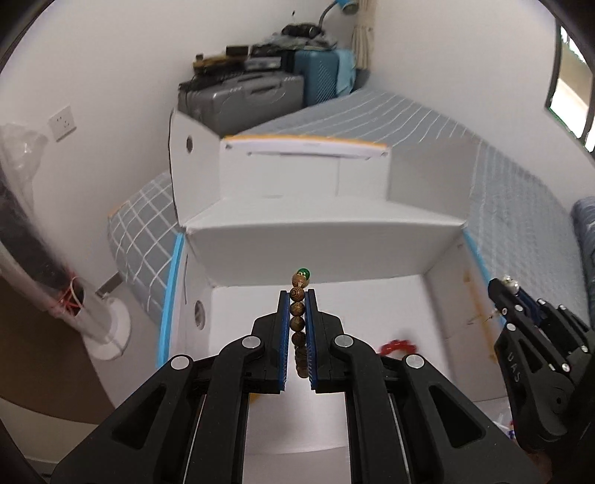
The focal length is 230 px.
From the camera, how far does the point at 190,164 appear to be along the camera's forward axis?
231 mm

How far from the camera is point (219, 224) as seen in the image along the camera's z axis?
20.8 cm

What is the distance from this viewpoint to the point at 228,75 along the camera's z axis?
2.020 ft

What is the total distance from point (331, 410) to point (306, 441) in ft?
0.161

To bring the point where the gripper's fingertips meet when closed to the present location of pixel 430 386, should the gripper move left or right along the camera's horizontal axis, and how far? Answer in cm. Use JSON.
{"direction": "right", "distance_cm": 4.1}

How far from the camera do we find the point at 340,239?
0.241 m

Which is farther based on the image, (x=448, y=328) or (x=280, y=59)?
(x=280, y=59)

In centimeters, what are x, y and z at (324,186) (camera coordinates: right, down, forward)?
(5.6, -11.4, 43.5)

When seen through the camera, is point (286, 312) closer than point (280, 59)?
Yes

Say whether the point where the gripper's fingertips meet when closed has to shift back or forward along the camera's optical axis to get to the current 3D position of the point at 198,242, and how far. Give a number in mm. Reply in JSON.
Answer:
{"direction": "forward", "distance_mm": 89}

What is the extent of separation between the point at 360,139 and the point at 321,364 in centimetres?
71.6

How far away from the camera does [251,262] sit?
0.258m

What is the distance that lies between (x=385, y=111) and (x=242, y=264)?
0.952 meters

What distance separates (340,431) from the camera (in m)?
0.195

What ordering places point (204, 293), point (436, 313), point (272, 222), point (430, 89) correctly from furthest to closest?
1. point (430, 89)
2. point (436, 313)
3. point (204, 293)
4. point (272, 222)

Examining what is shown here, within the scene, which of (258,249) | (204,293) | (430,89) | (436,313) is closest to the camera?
(258,249)

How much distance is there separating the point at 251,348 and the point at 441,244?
0.288m

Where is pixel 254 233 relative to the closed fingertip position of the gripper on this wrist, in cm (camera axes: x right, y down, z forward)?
(-4.1, -4.6, 8.9)

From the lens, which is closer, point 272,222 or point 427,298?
point 272,222

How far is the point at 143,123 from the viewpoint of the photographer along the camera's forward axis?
1.978 feet

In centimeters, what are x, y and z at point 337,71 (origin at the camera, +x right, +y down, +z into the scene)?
(19.3, -80.7, 82.8)

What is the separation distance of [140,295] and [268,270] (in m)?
0.236

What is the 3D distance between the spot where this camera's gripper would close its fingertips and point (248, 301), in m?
0.175

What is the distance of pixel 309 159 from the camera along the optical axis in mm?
415

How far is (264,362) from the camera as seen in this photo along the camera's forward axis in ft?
0.230

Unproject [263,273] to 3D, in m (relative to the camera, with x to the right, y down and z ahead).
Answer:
(-0.040, 0.035, 0.279)

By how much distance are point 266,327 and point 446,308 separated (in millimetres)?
299
